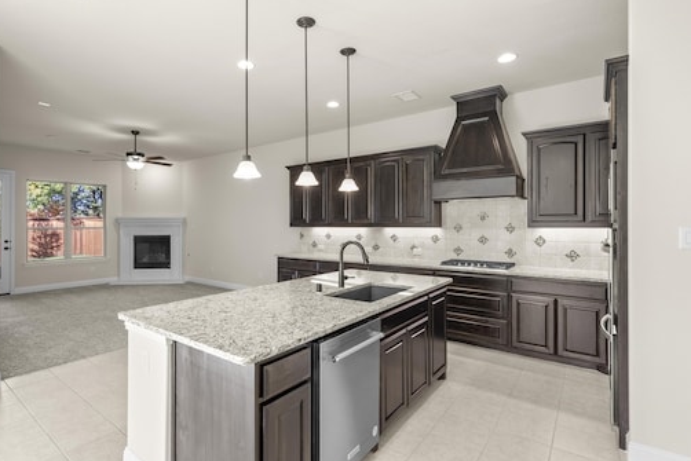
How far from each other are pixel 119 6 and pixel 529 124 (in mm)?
4164

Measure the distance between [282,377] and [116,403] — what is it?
2.02m

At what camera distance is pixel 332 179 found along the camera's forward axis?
5.56m

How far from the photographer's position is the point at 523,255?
446cm

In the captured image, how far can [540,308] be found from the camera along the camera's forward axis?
383 centimetres

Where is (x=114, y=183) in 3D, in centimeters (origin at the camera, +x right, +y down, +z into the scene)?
(-515, -105, 782)

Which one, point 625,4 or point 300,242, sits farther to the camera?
point 300,242

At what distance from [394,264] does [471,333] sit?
114 centimetres

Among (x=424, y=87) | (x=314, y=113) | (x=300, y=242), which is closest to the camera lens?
(x=424, y=87)

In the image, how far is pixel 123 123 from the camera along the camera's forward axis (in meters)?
5.10

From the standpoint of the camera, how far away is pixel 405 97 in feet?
14.7

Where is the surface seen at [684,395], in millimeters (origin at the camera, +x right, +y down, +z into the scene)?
(1758, 859, 2149)

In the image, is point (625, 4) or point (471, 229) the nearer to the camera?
point (625, 4)

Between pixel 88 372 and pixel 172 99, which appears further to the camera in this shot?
pixel 172 99

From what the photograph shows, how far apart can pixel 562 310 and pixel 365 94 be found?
3.01 metres

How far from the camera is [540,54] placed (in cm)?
343

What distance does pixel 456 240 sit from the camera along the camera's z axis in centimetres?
490

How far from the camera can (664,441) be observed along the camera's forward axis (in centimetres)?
221

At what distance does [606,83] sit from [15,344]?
6.04 metres

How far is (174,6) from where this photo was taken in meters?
2.42

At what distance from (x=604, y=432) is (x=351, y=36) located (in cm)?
331

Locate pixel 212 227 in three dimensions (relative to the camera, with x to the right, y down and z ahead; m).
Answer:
(-2.90, -0.07, 7.83)

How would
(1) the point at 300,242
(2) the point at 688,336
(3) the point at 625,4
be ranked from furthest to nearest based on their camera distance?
(1) the point at 300,242, (3) the point at 625,4, (2) the point at 688,336
